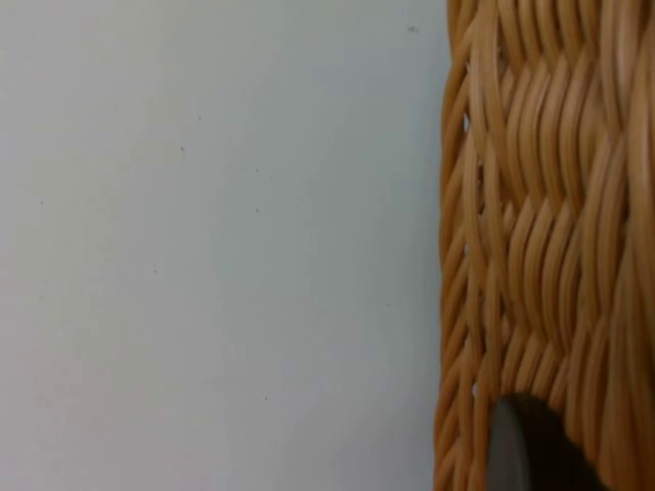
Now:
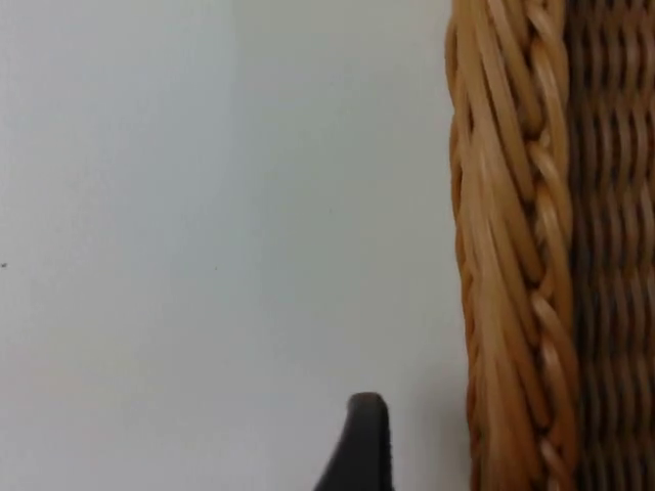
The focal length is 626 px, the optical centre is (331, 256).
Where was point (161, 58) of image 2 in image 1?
out of view
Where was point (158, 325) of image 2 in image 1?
out of view
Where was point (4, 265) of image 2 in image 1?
out of view
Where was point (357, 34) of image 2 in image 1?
out of view
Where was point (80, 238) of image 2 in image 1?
out of view
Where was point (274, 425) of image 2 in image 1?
out of view
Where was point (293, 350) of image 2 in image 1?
out of view
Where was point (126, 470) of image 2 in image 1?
out of view
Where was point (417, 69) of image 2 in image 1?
out of view
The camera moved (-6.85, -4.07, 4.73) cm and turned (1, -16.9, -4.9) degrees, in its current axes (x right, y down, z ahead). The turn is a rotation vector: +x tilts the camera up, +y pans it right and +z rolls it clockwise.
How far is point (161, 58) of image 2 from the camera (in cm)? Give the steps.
Match in image 1: out of view, so can't triangulate
Estimated depth ~ 15.8 cm
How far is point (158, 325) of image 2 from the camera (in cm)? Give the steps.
Match in image 1: out of view, so can't triangulate
Estimated depth ~ 16.1 cm
